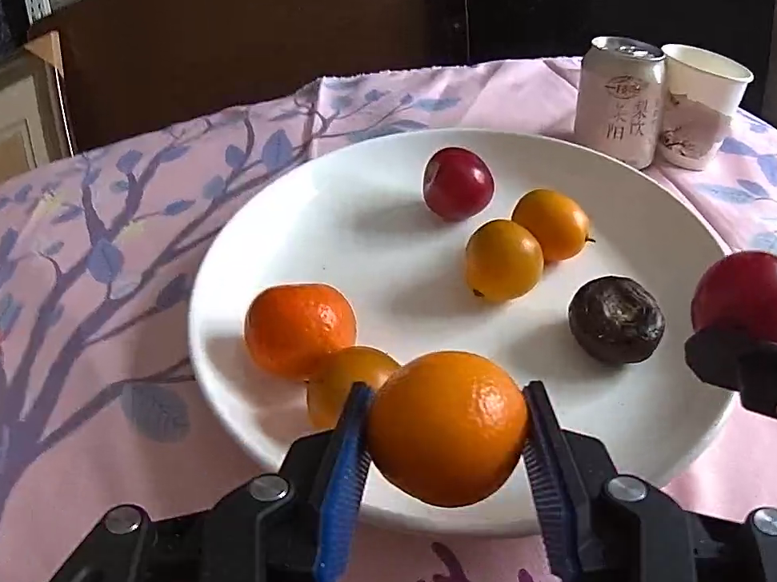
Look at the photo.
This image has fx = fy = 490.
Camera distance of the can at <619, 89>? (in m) 0.298 m
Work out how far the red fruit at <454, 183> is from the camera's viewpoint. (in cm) 26.1 cm
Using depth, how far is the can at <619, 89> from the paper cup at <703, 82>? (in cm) 6.5 cm
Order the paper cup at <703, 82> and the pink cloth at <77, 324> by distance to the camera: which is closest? the pink cloth
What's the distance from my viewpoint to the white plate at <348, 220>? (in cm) 27.8 cm
